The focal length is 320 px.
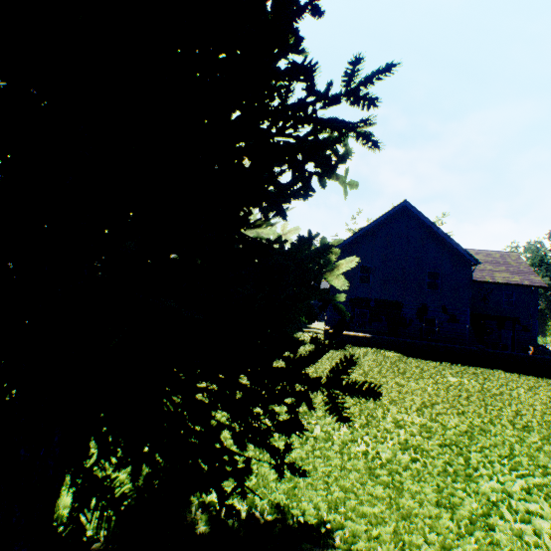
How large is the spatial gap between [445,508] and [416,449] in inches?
68.6

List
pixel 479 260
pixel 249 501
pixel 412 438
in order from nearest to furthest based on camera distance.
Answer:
1. pixel 249 501
2. pixel 412 438
3. pixel 479 260

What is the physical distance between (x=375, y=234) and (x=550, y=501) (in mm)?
22148

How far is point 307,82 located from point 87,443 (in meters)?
2.33

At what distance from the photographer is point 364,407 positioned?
24.8ft

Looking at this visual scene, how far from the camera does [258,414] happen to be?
5.72 ft

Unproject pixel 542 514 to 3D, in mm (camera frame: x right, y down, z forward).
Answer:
(3276, 2923, 3876)

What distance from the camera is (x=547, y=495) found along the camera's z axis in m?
4.37

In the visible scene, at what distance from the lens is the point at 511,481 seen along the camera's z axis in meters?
4.63

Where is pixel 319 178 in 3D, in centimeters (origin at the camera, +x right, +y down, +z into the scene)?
(44, -95, 310)

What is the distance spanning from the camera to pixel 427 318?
2389 centimetres

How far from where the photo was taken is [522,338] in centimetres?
3097

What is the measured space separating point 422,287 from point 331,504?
2283 centimetres

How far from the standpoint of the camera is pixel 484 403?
915 centimetres

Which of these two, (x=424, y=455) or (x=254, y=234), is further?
(x=424, y=455)

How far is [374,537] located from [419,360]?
16425 mm

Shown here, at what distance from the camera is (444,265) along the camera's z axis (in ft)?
77.9

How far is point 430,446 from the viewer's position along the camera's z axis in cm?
571

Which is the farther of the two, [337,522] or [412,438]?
[412,438]

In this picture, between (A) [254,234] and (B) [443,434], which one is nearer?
(A) [254,234]

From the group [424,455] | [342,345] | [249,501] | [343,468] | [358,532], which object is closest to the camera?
[342,345]

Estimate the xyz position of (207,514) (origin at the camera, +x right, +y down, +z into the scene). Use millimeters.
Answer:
(-676, 2396, 3259)

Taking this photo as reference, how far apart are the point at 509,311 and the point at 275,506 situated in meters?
36.5
